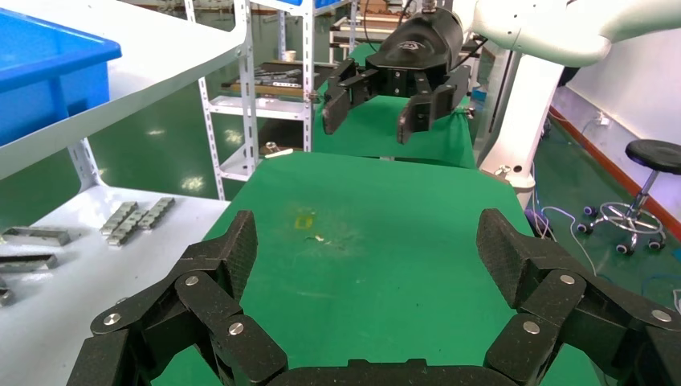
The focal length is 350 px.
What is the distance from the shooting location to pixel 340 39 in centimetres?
231.5

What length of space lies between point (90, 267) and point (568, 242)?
2.217m

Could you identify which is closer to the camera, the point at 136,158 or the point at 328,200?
the point at 328,200

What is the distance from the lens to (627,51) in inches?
104.98

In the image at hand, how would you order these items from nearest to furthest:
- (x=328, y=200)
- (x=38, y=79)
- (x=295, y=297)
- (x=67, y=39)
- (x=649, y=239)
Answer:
(x=38, y=79) → (x=67, y=39) → (x=295, y=297) → (x=328, y=200) → (x=649, y=239)

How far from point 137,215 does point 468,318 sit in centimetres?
72.8

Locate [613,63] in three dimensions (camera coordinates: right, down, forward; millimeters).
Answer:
(2202, -1080, 2803)

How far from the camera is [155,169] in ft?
7.644

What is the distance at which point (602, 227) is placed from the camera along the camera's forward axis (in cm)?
213.6

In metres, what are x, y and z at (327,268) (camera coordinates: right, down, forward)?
(-0.022, 0.112, 0.548)

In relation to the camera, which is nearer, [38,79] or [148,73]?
[38,79]

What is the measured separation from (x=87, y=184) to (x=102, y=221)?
16.8 cm

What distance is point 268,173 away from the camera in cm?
77.8

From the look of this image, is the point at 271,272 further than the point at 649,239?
No

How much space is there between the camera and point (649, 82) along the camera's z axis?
2.435m

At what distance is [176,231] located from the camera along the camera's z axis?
2.551 ft

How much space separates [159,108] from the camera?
10.505ft

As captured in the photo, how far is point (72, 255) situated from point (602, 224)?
261.4 centimetres

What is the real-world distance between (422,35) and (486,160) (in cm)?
154.9

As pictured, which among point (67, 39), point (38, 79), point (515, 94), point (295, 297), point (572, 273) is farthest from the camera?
point (515, 94)

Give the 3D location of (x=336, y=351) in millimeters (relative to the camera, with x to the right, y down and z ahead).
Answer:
(-7, 191, 432)

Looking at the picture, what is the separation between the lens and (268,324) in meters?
0.460

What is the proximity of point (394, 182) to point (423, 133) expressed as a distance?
58.7 cm
